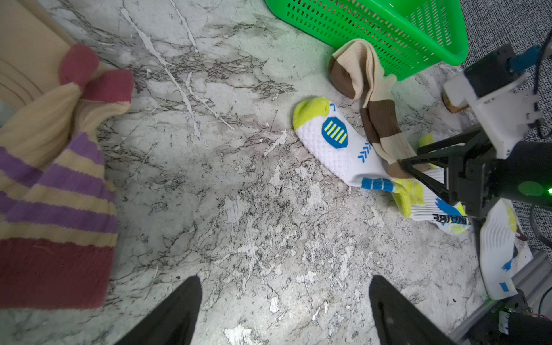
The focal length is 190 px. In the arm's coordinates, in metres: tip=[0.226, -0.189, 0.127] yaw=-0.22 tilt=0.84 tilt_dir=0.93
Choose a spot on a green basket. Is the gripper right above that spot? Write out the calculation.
Green basket: at (415, 31)
Spot straight below the gripper: (235, 258)
Gap right in the picture ≈ 0.202 m
Gap up in the picture ≈ 0.269 m
Picture right, in the arm's axes = (cos(yaw), sin(yaw)) = (cos(-0.22), sin(-0.22)) = (0.976, -0.218)
Picture up, in the arm's axes = (-sin(yaw), cos(yaw)) = (0.218, 0.976)
Move = gap right × picture right + gap up × picture up = 0.202 × (0.976, -0.218) + 0.269 × (0.218, 0.976) = (0.256, 0.219) m
Target = tip + move = (0.226, -0.189) + (0.256, 0.219) = (0.482, 0.030) m
Length of the move = √(0.256² + 0.219²) = 0.337 m
Lined up (within 0.02 m)? 0.337 ≥ 0.02, so no
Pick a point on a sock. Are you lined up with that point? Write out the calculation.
Sock: at (355, 68)
Spot straight below the gripper: (235, 258)
Gap right in the picture ≈ 0.157 m
Gap up in the picture ≈ 0.249 m
Picture right, in the arm's axes = (cos(yaw), sin(yaw)) = (cos(-0.22), sin(-0.22)) = (0.976, -0.218)
Picture up, in the arm's axes = (-sin(yaw), cos(yaw)) = (0.218, 0.976)
Move = gap right × picture right + gap up × picture up = 0.157 × (0.976, -0.218) + 0.249 × (0.218, 0.976) = (0.208, 0.209) m
Target = tip + move = (0.226, -0.189) + (0.208, 0.209) = (0.434, 0.020) m
Length of the move = √(0.208² + 0.209²) = 0.295 m
Lined up (within 0.02 m)? 0.295 ≥ 0.02, so no
